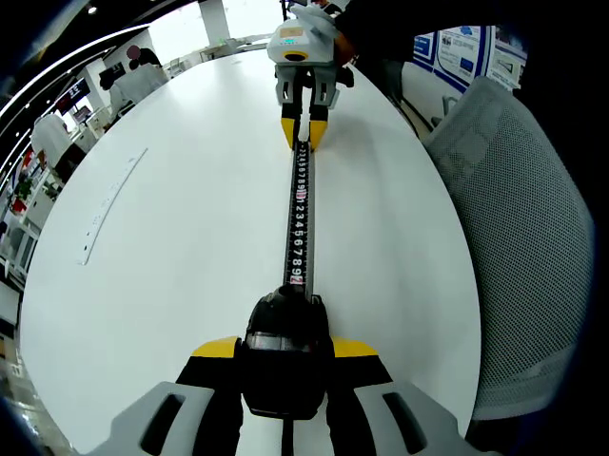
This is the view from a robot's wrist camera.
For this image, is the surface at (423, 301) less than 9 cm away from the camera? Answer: nope
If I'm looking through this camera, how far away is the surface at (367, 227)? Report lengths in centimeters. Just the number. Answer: 20.6
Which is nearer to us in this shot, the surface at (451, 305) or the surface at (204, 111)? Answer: surface at (451, 305)
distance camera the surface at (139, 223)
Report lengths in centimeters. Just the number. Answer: 23.5
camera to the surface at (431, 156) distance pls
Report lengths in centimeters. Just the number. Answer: 26.3
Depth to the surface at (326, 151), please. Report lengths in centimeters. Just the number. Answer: 27.0
